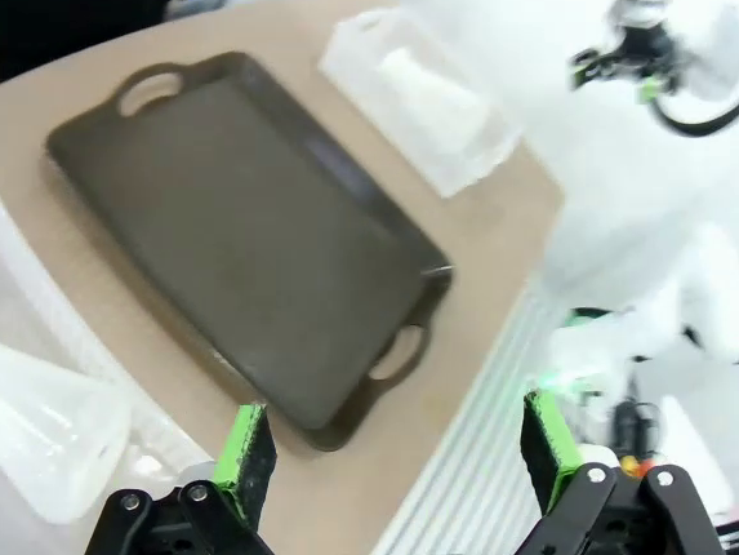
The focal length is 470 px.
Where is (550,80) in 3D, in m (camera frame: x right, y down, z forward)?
(0.575, -0.629, 1.328)

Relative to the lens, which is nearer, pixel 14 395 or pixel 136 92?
pixel 14 395

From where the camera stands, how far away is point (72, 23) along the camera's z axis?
0.44m

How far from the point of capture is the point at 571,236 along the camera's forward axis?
5.375 feet

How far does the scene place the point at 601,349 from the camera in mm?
851

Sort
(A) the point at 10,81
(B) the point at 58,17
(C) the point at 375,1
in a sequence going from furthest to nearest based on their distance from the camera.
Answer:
(C) the point at 375,1, (B) the point at 58,17, (A) the point at 10,81

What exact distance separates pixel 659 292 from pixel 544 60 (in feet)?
2.88

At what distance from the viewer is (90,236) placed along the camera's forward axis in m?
0.36

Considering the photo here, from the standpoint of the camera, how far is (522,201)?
786 mm

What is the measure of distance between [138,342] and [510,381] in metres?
0.69

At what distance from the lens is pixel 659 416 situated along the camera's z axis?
106.4 cm

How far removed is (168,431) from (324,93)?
0.49m

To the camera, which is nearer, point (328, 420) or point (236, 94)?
point (328, 420)

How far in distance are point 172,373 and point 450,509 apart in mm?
498

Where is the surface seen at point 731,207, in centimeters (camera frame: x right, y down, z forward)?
(120.7, -23.4, 121.7)

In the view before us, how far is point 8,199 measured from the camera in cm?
32.2

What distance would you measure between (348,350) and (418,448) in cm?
12.3

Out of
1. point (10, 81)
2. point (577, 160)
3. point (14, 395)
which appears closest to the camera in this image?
point (14, 395)

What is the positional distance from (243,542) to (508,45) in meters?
1.54

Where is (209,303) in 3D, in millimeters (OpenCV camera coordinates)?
(-140, 23, 394)

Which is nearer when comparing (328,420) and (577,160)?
(328,420)

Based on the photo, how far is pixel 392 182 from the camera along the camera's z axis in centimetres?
60.6

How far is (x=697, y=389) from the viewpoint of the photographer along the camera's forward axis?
1.36 metres
